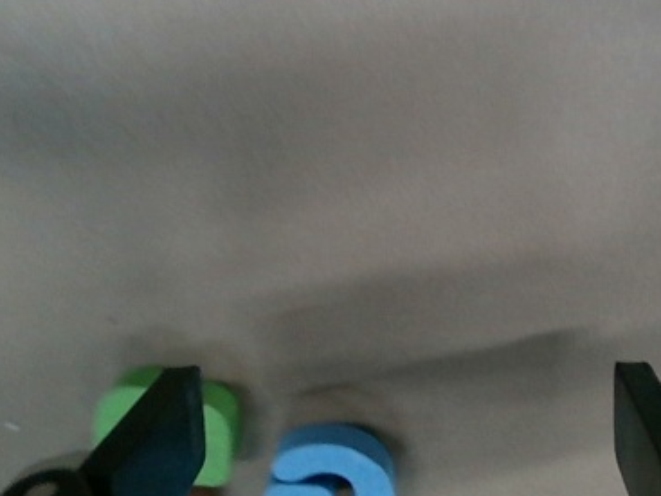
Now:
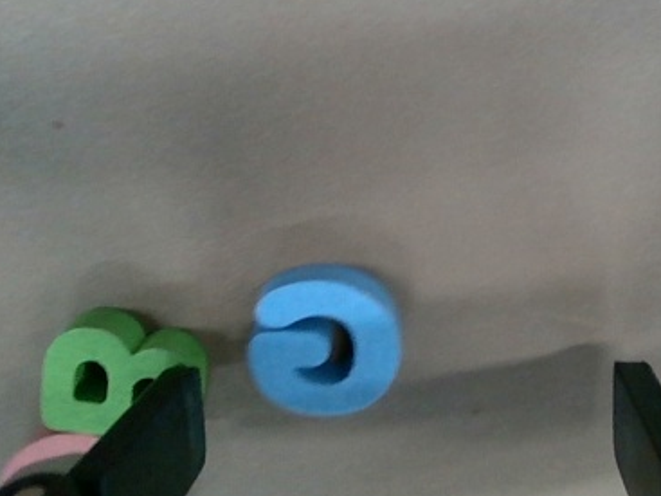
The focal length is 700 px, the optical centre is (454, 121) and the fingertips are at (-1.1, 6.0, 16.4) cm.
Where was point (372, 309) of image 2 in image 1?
[372, 468]
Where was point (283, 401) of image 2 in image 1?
out of view
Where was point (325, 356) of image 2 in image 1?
out of view
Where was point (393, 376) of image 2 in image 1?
out of view
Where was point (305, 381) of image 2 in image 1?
out of view
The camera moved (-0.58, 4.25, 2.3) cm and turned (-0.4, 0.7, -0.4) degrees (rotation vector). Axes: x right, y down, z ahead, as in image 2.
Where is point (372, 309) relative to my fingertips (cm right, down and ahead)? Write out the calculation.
Same point in image 1: (372, 468)
Lens distortion: small
With the camera's turn undone = (372, 468) rotated by (0.4, -0.7, 0.4) degrees = (361, 462)
Parallax in y = 462 - 309 = 153 px
Pixels from centre = 462 - 121 = 341 px
Depth = (focal length × move down - pixels from centre × move ahead) / parallax = (700 × 4.25 - 341 × 2.3) / 153 = (2975 - 784.3) / 153 = 2190.7 / 153 = 14.3 cm
Right of the camera = (x - centre x) × depth / focal length = (372 - 454) × 14.3 / 700 = -1.7 cm
Down from the camera = (y - centre y) × depth / focal length = (309 - 121) × 14.3 / 700 = 3.8 cm
From the fingertips = (right, down, depth) - fingertips = (-1.7, 3.8, 14.3) - (-1.1, 6.0, 16.4) = (-0.6, -2.2, -2.1) cm
Between the fingers? no
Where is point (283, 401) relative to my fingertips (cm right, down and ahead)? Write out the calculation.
Same point in image 1: out of view, so can't triangulate
Depth by eye ≈ 14.6 cm
Right of the camera = (x - centre x) × depth / focal length = (283 - 454) × 14.6 / 700 = -3.6 cm
Down from the camera = (y - centre y) × depth / focal length = (401 - 121) × 14.6 / 700 = 5.8 cm
From the fingertips = (right, down, depth) - fingertips = (-3.6, 5.8, 14.6) - (-1.1, 6.0, 16.4) = (-2.5, -0.2, -1.8) cm
Between the fingers? maybe
